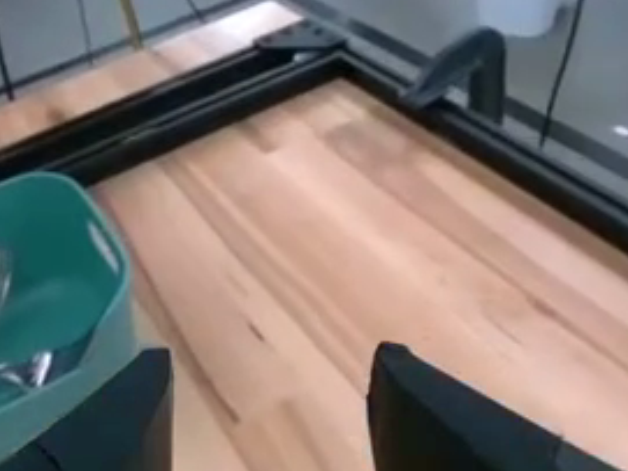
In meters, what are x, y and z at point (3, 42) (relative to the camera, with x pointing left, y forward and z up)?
(1.149, 2.652, 0.714)

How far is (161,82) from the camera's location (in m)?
0.633

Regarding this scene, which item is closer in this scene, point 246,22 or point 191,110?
point 191,110

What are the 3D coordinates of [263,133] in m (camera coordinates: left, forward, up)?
(0.042, 0.593, 0.080)

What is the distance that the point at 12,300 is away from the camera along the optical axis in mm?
450

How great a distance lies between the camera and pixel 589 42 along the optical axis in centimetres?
229.6

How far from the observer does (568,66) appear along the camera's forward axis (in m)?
2.208

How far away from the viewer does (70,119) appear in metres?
0.597

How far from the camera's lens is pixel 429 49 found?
7.704 feet

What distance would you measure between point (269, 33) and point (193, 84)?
0.122m

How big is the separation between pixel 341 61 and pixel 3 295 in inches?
13.63

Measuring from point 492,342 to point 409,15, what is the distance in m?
2.274

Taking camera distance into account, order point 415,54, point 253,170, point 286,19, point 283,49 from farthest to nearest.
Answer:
1. point 415,54
2. point 286,19
3. point 283,49
4. point 253,170

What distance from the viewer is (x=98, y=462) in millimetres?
67

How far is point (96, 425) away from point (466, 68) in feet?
1.768

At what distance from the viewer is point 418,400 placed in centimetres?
8.9

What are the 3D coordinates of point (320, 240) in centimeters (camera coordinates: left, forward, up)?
(-0.3, 49.0, -0.3)

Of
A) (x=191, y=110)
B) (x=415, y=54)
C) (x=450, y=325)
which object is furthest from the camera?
(x=415, y=54)

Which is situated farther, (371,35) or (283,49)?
(371,35)

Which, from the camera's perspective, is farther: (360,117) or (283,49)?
(283,49)

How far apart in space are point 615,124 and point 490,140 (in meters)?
1.586

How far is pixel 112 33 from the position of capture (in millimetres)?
2637

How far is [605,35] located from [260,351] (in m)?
2.172
